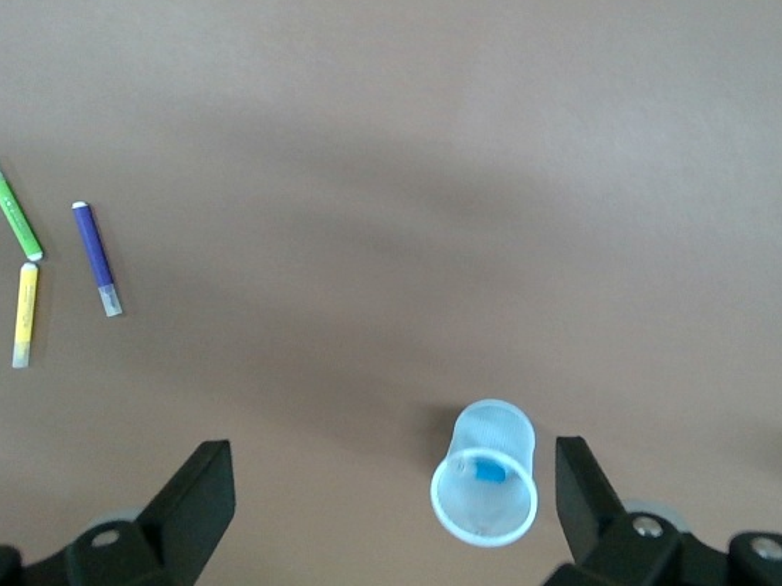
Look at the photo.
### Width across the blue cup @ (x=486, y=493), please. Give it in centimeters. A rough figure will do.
Roughly 8cm.

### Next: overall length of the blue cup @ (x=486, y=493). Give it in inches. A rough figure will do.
I make the blue cup @ (x=486, y=493) about 5in.

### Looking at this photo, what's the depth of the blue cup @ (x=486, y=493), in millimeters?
527mm from the camera.

